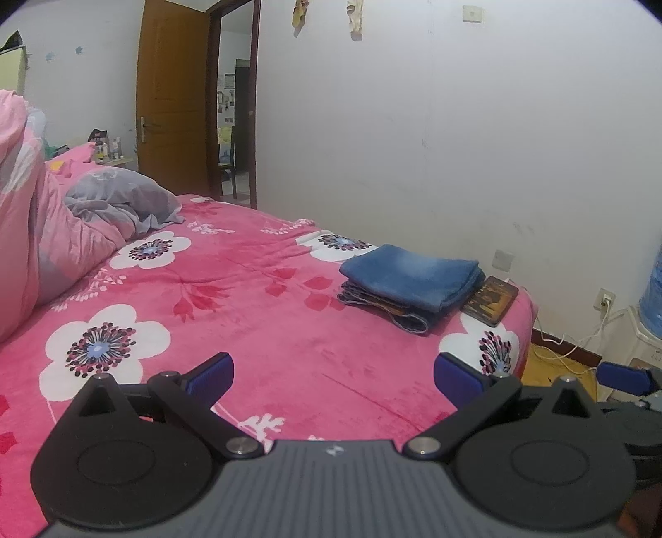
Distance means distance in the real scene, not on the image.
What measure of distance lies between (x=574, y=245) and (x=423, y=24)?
1134mm

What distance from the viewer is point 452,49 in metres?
0.950

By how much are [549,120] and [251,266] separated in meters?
1.164

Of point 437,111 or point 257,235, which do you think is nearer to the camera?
point 257,235

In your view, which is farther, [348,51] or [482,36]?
[348,51]

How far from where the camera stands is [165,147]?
1.891 m

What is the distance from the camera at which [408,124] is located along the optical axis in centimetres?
122.1

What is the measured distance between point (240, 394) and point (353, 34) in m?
1.629

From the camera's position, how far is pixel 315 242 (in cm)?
72.2

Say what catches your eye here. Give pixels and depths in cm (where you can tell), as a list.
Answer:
- pink floral blanket (256, 315): 46.0 cm
- heaped pink quilt (37, 232)
- grey pillow (120, 203): 69.3 cm

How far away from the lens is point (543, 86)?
793 mm

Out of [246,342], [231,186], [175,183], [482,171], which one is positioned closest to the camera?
[246,342]

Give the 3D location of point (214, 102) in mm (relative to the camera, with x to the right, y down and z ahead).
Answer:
(-1010, -1519, 2140)

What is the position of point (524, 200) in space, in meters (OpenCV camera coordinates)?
(0.752, -0.328, 1.025)

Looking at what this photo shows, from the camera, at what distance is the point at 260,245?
706 millimetres

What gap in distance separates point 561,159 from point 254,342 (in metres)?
1.205

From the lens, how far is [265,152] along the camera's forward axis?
1847 mm

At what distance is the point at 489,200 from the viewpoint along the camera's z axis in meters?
1.122
